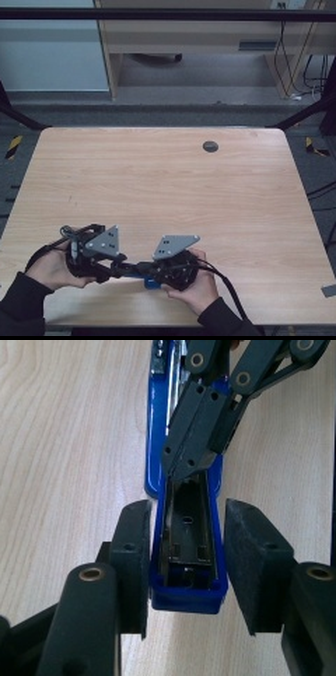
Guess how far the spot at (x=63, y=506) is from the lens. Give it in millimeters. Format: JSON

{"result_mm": 201}

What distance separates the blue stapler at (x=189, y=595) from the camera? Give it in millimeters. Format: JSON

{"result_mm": 79}

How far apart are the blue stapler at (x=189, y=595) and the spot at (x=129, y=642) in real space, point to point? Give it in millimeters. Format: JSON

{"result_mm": 118}

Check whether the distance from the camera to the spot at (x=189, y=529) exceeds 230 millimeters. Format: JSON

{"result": false}

